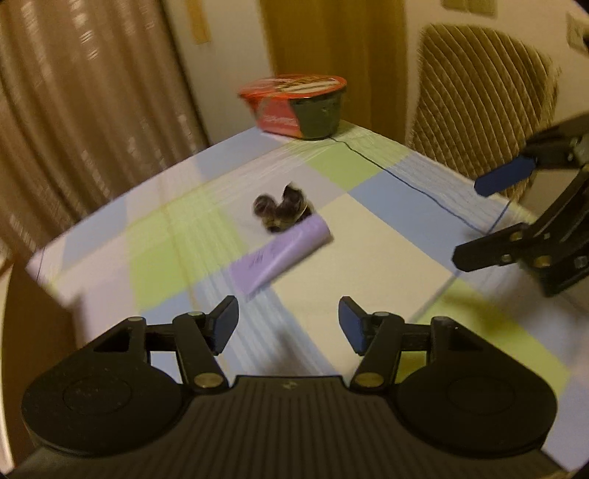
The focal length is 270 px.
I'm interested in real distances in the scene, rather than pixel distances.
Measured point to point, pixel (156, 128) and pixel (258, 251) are 120 cm apart.
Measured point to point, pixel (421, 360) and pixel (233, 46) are 77 cm apart.
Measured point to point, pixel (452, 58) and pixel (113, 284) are 89 cm apart.
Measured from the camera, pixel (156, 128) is 116 cm away.
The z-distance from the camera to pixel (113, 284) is 30 cm.
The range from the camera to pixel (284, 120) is 44 cm.
